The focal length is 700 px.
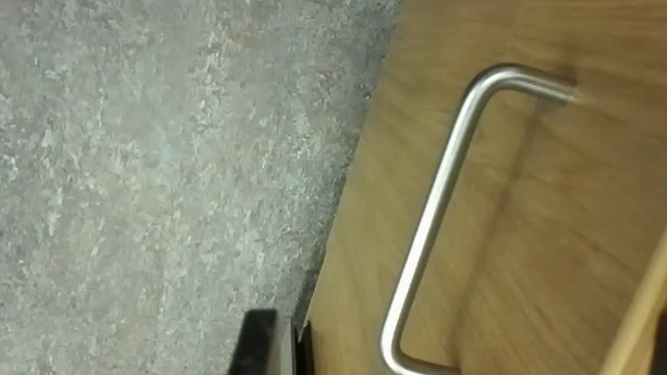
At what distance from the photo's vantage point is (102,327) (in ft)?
3.44

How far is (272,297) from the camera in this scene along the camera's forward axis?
1061mm

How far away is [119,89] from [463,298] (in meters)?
0.80

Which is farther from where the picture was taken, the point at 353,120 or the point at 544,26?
the point at 353,120

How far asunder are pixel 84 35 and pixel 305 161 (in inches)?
13.26

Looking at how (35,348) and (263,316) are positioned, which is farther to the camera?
(35,348)

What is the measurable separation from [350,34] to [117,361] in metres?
0.60

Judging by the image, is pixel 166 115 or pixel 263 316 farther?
pixel 166 115

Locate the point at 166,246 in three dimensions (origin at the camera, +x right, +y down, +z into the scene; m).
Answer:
(-0.246, 0.087, 1.023)

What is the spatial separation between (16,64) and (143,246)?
0.971ft

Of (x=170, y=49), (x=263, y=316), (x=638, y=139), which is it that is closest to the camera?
(x=263, y=316)

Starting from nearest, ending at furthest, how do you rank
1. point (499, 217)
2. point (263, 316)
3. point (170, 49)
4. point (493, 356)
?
point (263, 316) → point (493, 356) → point (499, 217) → point (170, 49)

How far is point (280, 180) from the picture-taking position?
1.01m

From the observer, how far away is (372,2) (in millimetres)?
959

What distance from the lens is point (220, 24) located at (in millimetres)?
951

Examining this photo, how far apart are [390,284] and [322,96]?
0.50m

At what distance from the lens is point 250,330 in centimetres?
14.2

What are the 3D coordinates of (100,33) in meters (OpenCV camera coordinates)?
(-0.306, -0.202, 0.941)

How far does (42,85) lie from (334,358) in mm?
568

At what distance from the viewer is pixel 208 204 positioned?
1012 millimetres

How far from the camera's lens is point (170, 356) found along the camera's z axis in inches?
42.20

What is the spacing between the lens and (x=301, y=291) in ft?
3.48

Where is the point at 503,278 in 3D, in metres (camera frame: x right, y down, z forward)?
(0.054, 0.029, 0.222)
